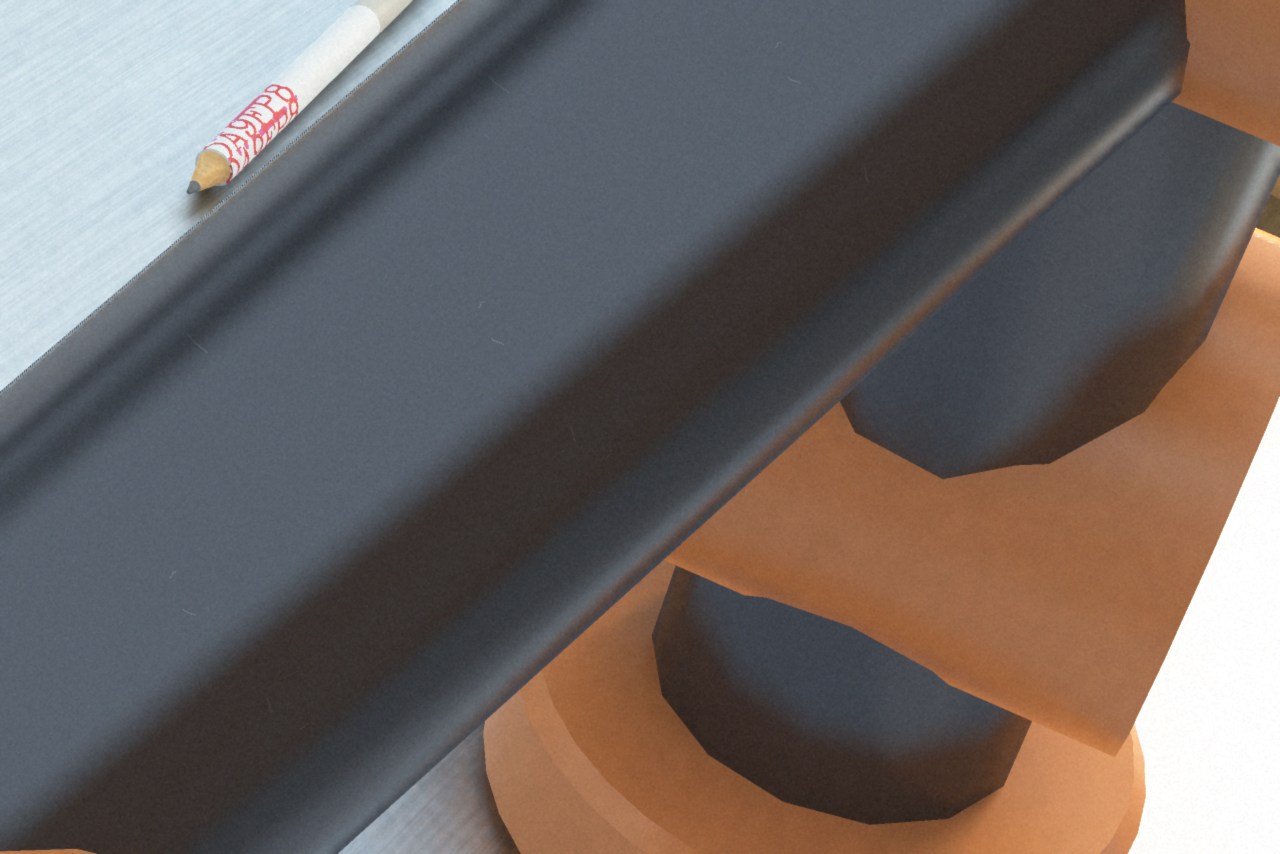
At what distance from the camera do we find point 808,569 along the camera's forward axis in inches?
26.50

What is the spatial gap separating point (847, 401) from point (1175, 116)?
11.2 centimetres

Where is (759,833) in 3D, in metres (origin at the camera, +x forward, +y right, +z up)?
(0.707, 0.023, -0.079)

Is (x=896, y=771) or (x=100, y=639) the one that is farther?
(x=896, y=771)

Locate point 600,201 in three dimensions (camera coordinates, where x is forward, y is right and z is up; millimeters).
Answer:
(481, -5, 30)

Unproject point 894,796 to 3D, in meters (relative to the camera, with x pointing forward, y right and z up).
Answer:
(0.714, 0.050, -0.073)

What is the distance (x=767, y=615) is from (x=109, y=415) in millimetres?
242

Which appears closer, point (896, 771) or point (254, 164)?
point (896, 771)

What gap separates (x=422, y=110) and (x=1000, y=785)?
289 millimetres

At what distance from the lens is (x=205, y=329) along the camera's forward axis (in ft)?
1.58

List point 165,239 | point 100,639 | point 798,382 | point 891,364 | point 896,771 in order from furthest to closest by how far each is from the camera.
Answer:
point 165,239 > point 896,771 > point 891,364 > point 798,382 > point 100,639

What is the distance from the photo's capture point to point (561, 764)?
71.3 cm

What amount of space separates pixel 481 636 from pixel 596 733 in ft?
0.76

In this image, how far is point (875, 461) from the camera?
0.65 metres

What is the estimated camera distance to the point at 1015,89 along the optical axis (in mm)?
497

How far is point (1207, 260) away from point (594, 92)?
6.18 inches

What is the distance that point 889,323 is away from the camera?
509 mm

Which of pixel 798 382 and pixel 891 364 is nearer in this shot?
pixel 798 382

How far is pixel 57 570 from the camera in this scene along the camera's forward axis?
0.47 m

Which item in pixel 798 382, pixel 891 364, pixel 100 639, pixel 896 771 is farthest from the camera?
pixel 896 771

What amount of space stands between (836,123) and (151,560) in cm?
10.9

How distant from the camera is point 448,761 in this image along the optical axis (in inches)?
29.61

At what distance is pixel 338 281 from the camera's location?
18.89 inches
